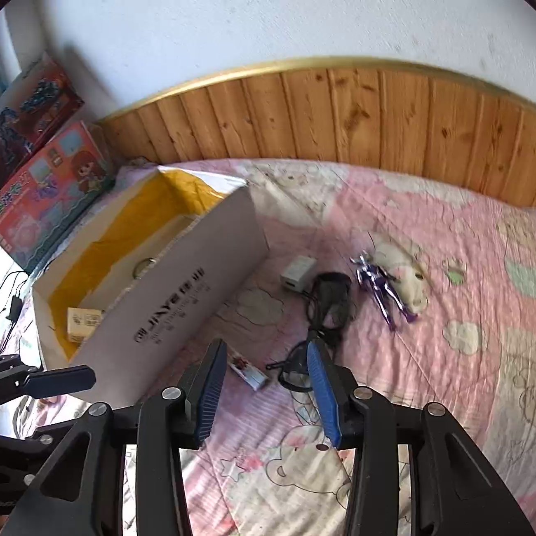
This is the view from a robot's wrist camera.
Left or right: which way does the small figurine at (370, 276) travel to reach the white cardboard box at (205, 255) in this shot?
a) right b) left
b

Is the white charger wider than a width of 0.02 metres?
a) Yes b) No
a

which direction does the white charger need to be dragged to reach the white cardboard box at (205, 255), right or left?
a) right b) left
b

